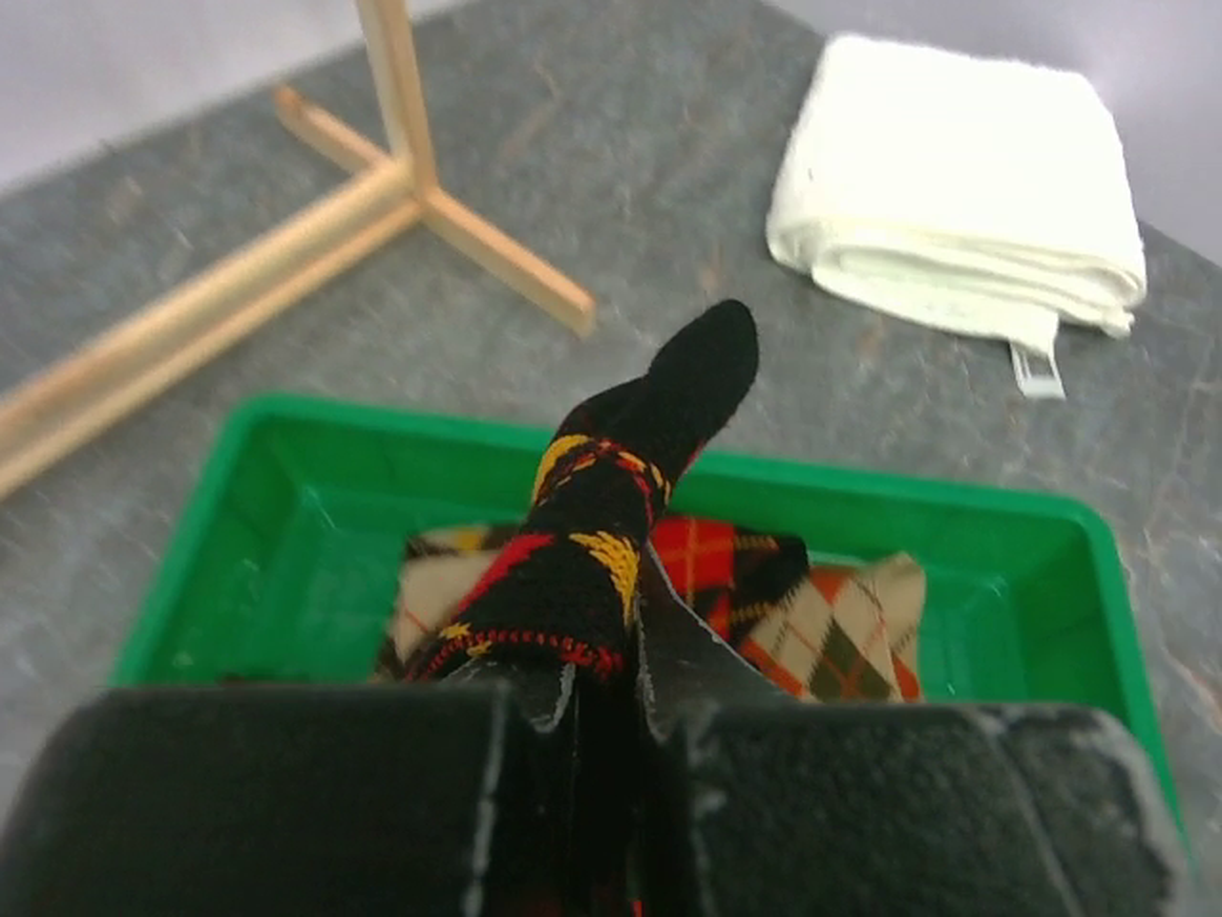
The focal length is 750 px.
Question: Check whether the white cloth measures more than 500 millimeters from side to side.
Answer: no

Question: Give me the range from the camera to the white cloth. Report lengths in millimeters.
Answer: 437

Question: What's the range from the camera to the green plastic tray (millimeters)?
Answer: 333

